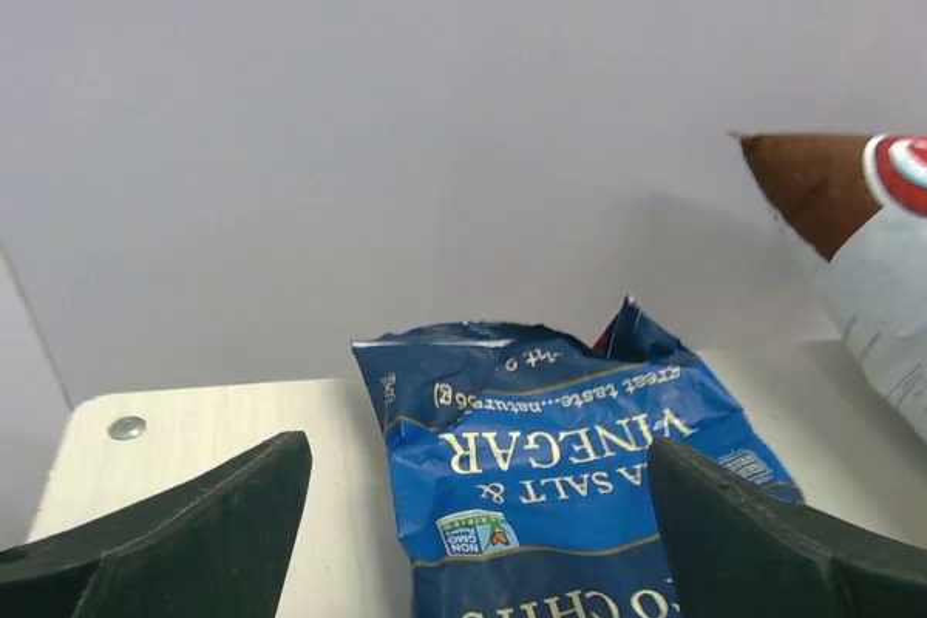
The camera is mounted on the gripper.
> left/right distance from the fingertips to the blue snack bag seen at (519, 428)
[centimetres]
right 1.4 cm
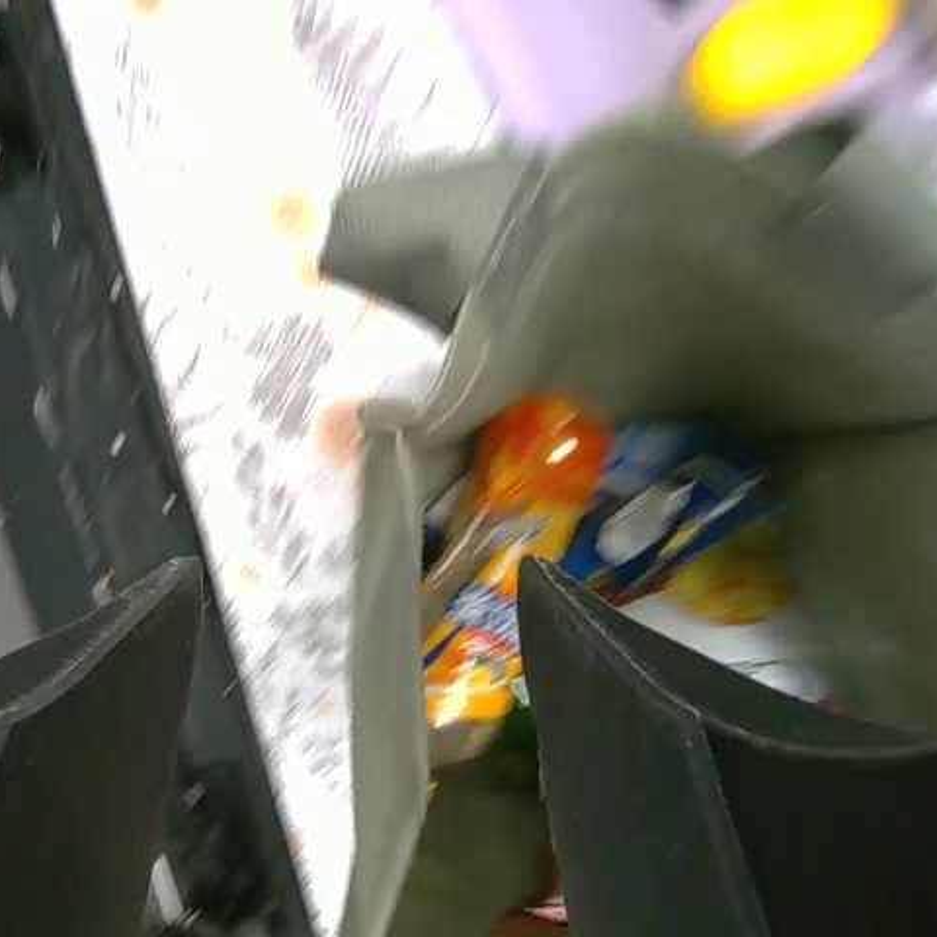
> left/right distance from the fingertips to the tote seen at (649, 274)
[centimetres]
right 9.2 cm
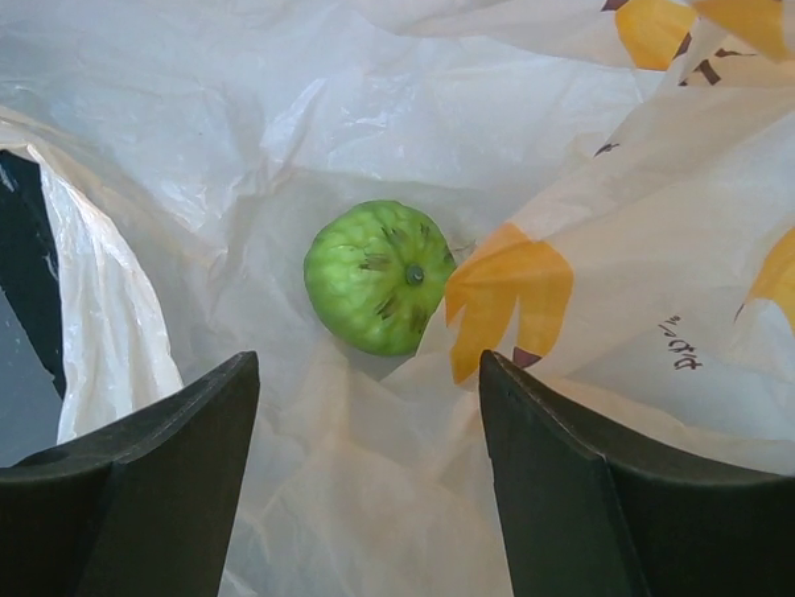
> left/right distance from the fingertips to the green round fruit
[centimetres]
right 0.4 cm
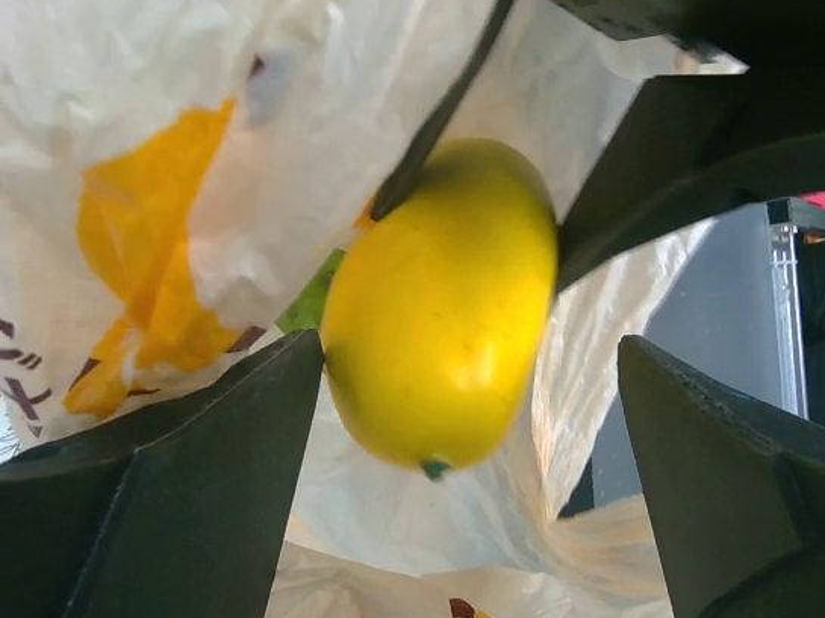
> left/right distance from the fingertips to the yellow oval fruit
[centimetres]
left 0.6 cm
